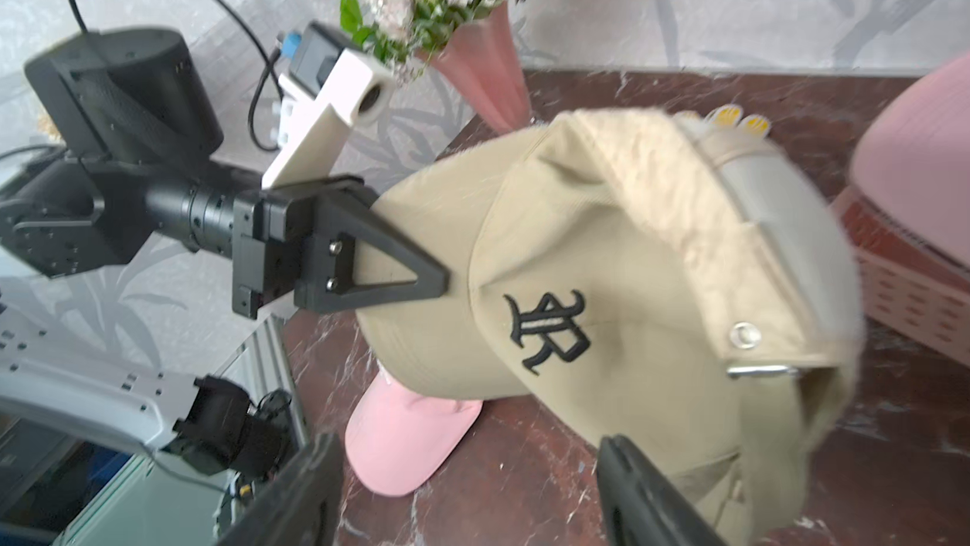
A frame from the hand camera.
Going by the photo, to move the pink baseball cap seen at (x=407, y=429) to where the pink basket seen at (x=919, y=299) is, would you go right or left?
Options: right | left
right
For the gripper to distance itself from the beige cap seen at (x=622, y=297), does it need to move left or right?
Options: left | right
left
To drag the pink basket seen at (x=919, y=299) across to the pink baseball cap seen at (x=407, y=429), does it go up or down in the image?
Options: down | up
down
depth relative to the camera, the pink basket seen at (x=919, y=299) vs the pink baseball cap seen at (x=407, y=429): farther or closer?
Options: farther | closer
closer
Which way, closer to the camera or farther from it, must the beige cap seen at (x=622, y=297) be carried to arrive at the pink baseball cap seen at (x=407, y=429)?
Options: closer | farther
farther
